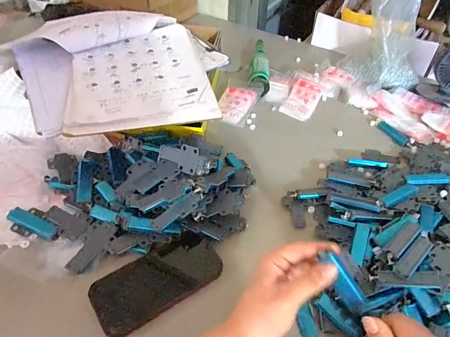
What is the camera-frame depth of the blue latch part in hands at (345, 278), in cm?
33.5
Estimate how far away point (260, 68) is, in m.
0.817
